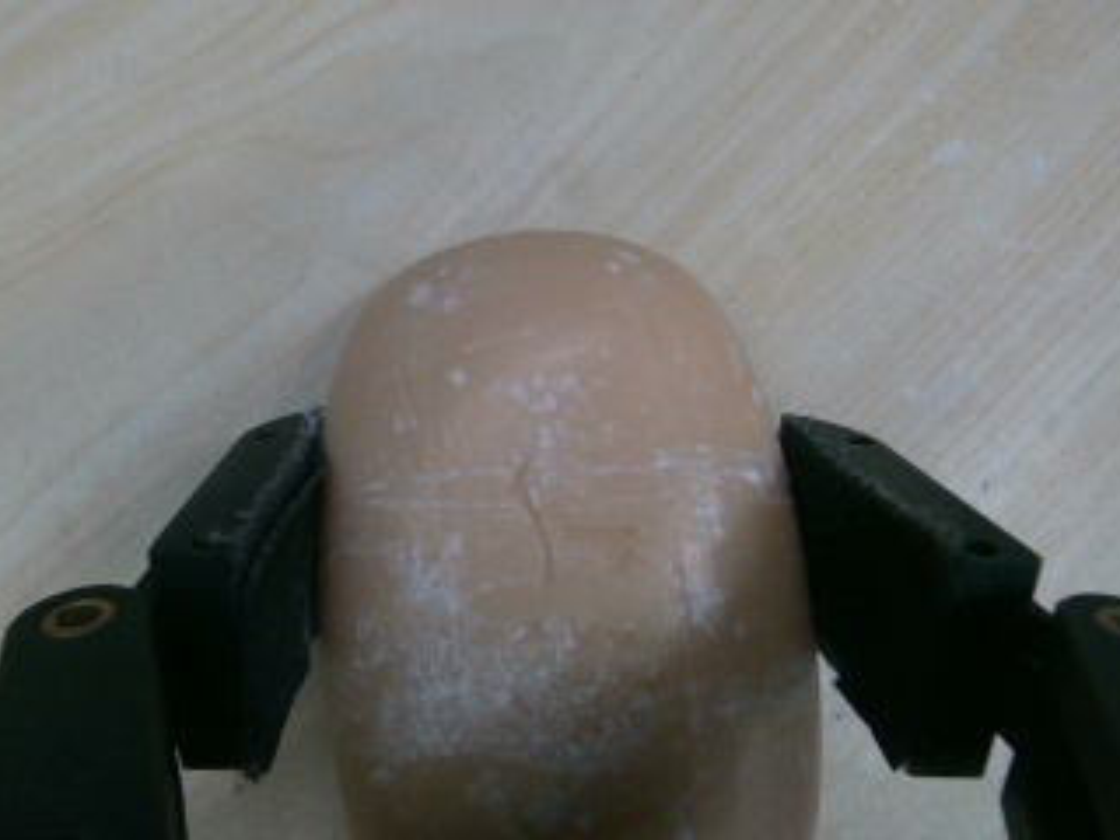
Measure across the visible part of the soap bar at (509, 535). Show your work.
Actual size: about 5.1 cm
Endpoints: (323, 535), (796, 535)
Apparent size = 796 - 323 = 473 px
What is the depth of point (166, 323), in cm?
11.3
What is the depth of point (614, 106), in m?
0.124
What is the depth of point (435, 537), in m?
0.076
